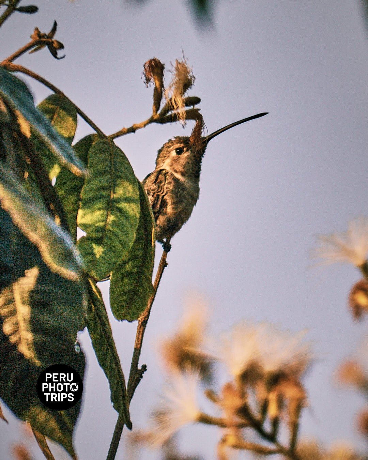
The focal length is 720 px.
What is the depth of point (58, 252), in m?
0.238
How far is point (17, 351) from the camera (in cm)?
26.3
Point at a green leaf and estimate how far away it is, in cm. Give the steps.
Pixel: (107, 351)
Opposite edges: (88, 279), (129, 428)
Apparent size = √((129 − 88)² + (428 − 279)²) = 155 px
True size ≈ 5.9 cm
Distance from the camera = focal length × true size / apparent size = 720 × 5.9 / 155 = 27.4 cm
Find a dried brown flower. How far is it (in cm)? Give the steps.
Pixel: (155, 78)
Opposite edges: (152, 58), (156, 113)
Apparent size = √((156 − 152)² + (113 − 58)²) = 55 px
True size ≈ 2.6 cm
Distance from the camera = focal length × true size / apparent size = 720 × 2.6 / 55 = 34.0 cm
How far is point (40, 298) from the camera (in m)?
0.260
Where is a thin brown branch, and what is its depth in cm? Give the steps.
Pixel: (163, 117)
Opposite edges: (108, 136), (199, 102)
Apparent size = √((199 − 108)² + (136 − 102)²) = 97 px
True size ≈ 4.4 cm
Distance from the camera = focal length × true size / apparent size = 720 × 4.4 / 97 = 32.7 cm
